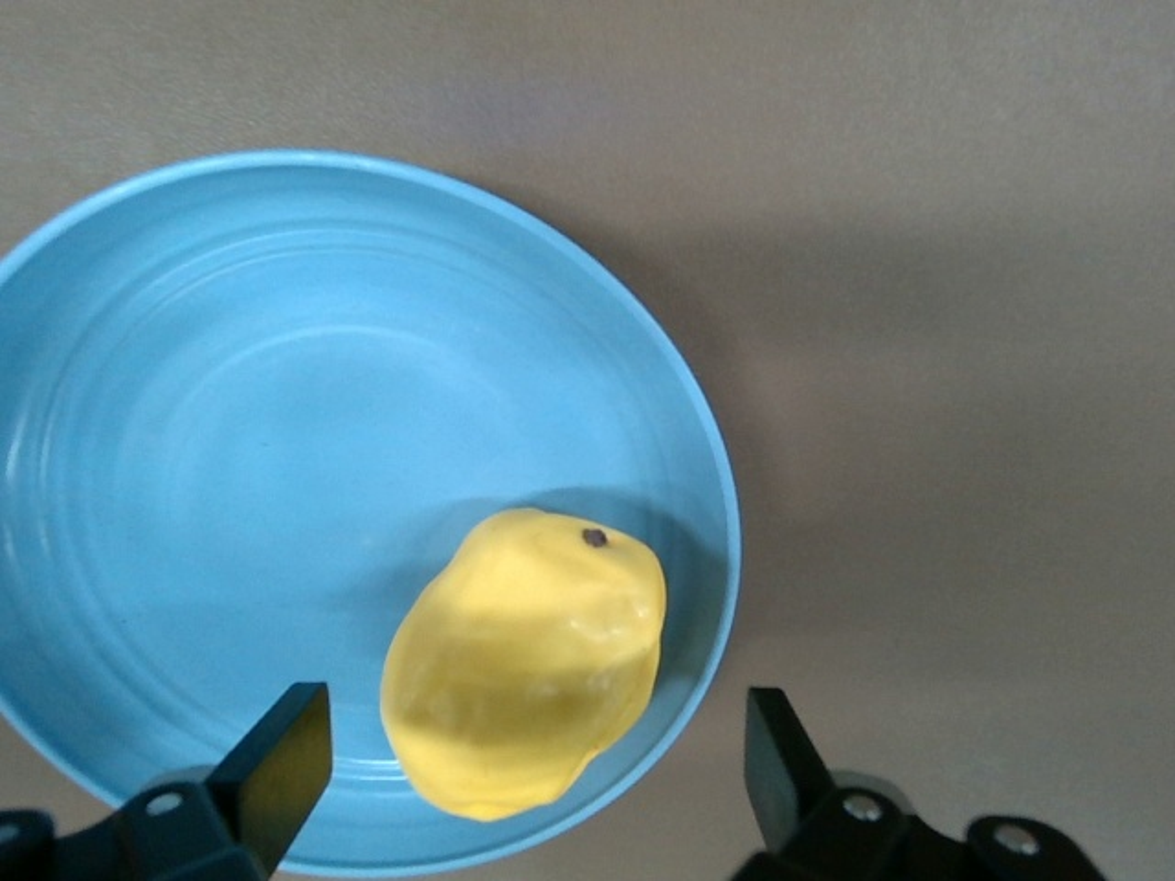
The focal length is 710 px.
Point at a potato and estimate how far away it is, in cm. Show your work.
Location: (524, 657)
Edge pixels: (419, 793), (626, 536)
Size in pixels = sqrt((626 - 419)^2 + (793 - 536)^2) = 330 px
Real size ≈ 7.9 cm
Distance = focal length * real size / size in pixels = 710 * 7.9 / 330 = 17.0 cm
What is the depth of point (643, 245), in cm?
17.7
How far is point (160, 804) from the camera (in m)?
0.104
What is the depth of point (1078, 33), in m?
0.167
